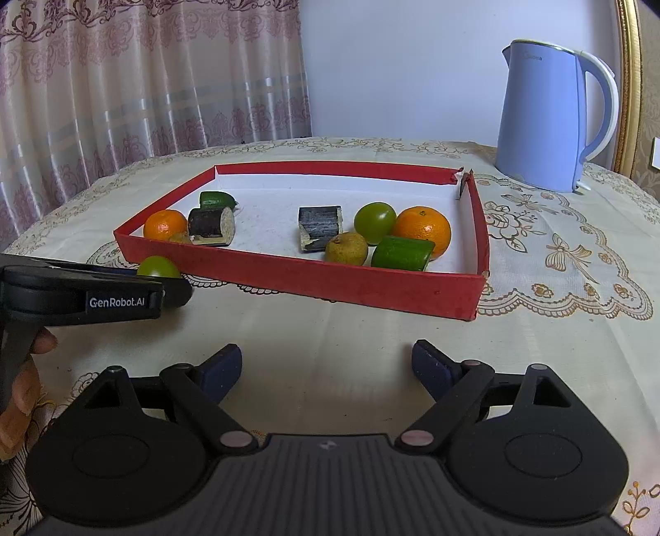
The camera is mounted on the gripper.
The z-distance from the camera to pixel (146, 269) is 7.5 inches.
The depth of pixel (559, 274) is 7.9 inches.
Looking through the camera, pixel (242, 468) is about 1.8 inches away.
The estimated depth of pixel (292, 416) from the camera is 5.3 inches.
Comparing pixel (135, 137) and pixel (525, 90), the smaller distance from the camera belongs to pixel (525, 90).
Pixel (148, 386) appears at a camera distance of 3.1 inches.
